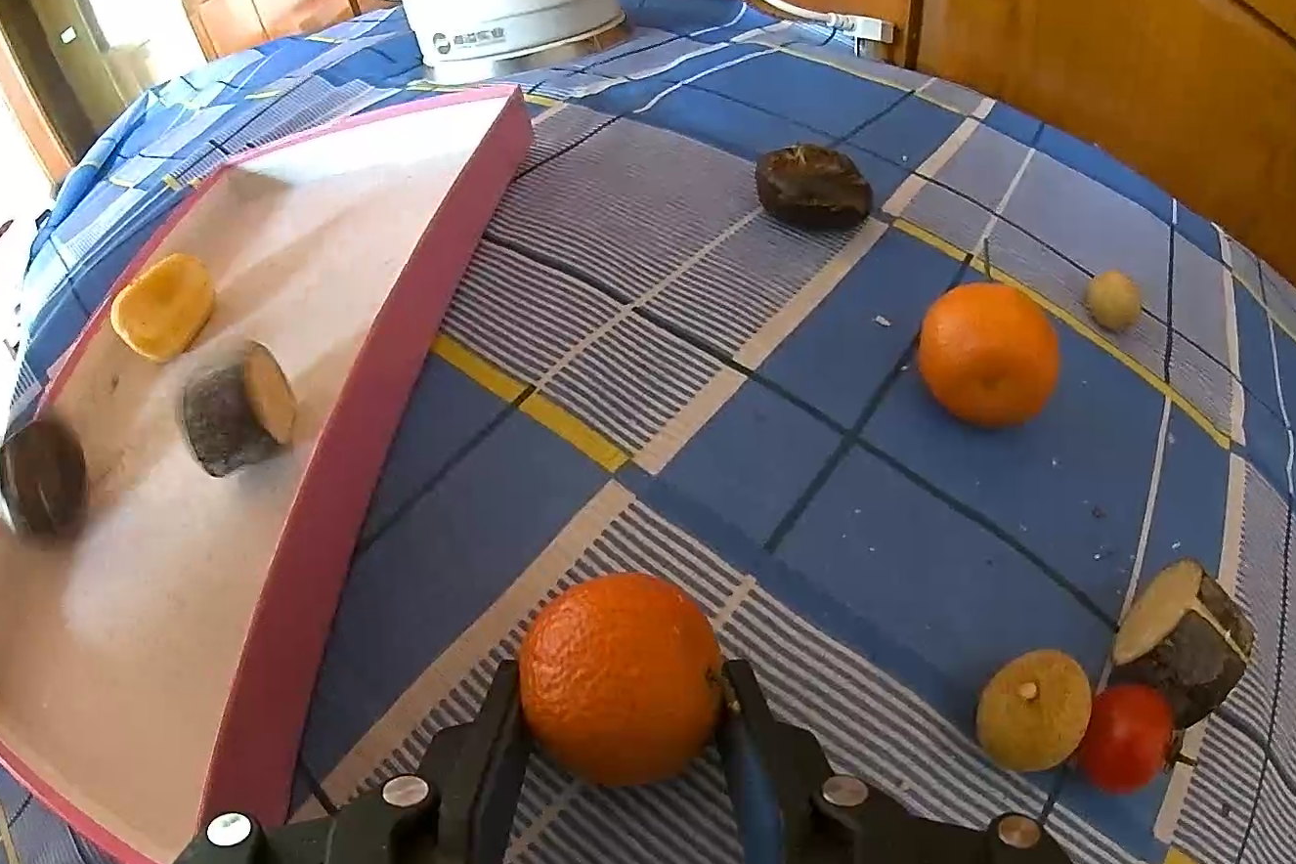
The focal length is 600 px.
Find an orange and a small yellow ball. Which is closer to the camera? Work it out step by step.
Orange: at (620, 680), depth ≈ 9.5 cm
Small yellow ball: at (1112, 301), depth ≈ 15.7 cm
Depths: 9.5 < 15.7
Answer: orange
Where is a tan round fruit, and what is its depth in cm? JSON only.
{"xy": [1033, 709], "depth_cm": 9.3}
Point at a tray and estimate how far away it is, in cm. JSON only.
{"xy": [402, 304], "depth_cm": 14.8}
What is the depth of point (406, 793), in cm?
7.4
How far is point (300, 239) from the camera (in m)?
0.22
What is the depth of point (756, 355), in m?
0.16
